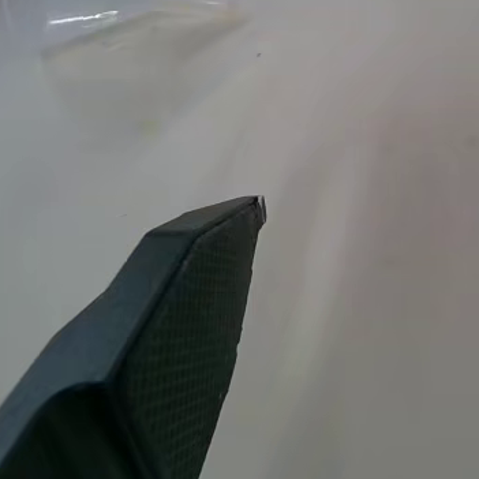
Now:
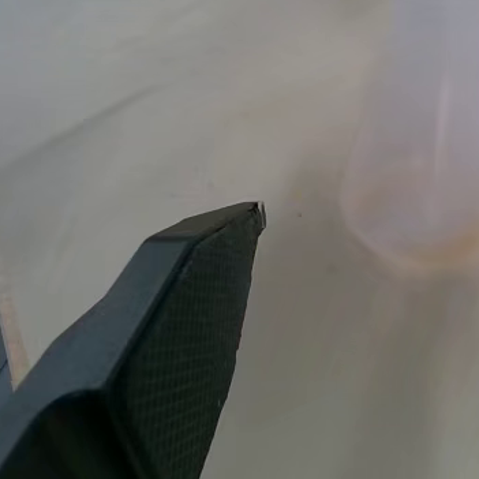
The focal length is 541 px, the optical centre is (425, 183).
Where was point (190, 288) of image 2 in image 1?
on the gripper
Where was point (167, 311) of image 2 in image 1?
on the gripper
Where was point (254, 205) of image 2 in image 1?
on the gripper
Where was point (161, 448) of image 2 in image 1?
on the gripper
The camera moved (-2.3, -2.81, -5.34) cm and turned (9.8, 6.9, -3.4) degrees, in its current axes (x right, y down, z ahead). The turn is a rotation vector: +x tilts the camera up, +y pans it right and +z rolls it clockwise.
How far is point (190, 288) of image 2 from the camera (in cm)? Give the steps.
In image 1: it moves with the camera, so can't triangulate
Estimated depth ≈ 6.9 cm
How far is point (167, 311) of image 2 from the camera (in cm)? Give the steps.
In image 1: it moves with the camera, so can't triangulate
Estimated depth ≈ 6.4 cm
